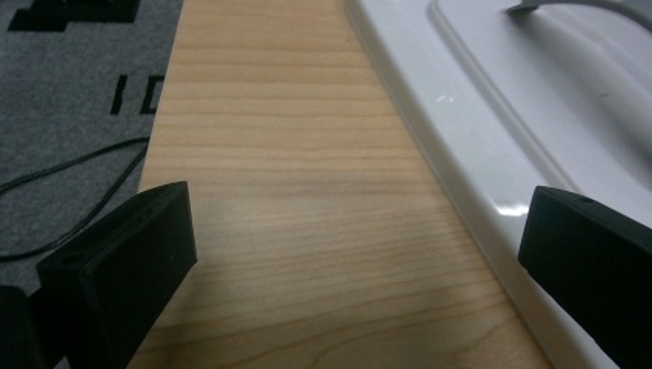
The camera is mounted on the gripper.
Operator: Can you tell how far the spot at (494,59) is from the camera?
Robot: Close to 16.6 centimeters.
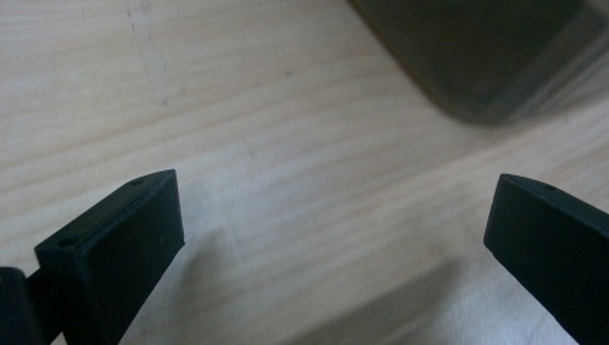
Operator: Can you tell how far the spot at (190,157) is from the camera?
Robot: Close to 12.1 centimeters.
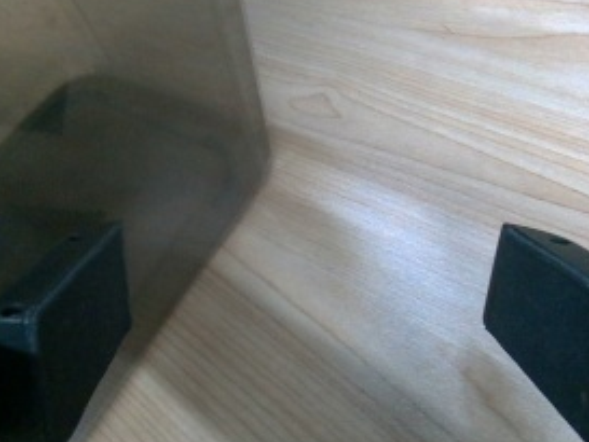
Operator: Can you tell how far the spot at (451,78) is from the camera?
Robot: Close to 17.0 centimeters.
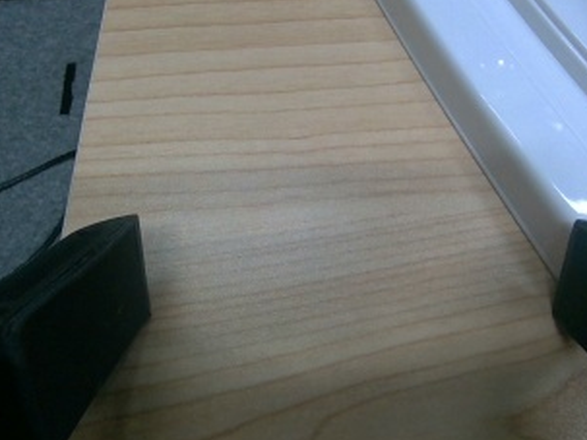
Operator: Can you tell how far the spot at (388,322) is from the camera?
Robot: Close to 9.7 centimeters.
